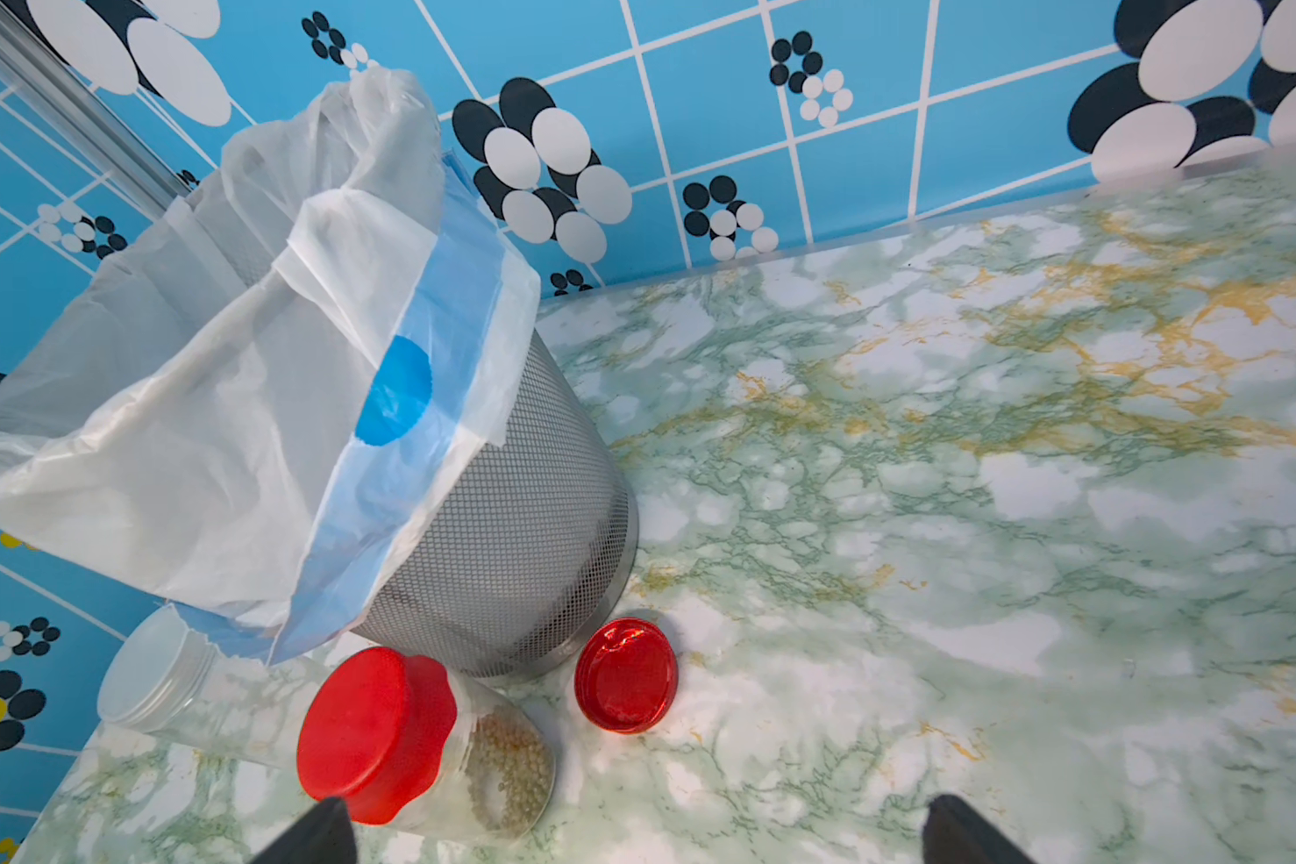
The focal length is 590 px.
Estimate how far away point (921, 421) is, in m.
0.373
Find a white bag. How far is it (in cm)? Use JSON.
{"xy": [189, 449], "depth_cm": 19.2}
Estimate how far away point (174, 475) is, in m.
0.195
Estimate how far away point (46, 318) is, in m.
0.612
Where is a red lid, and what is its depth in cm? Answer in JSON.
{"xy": [382, 712], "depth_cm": 26.3}
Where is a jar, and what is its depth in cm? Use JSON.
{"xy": [435, 760], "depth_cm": 26.7}
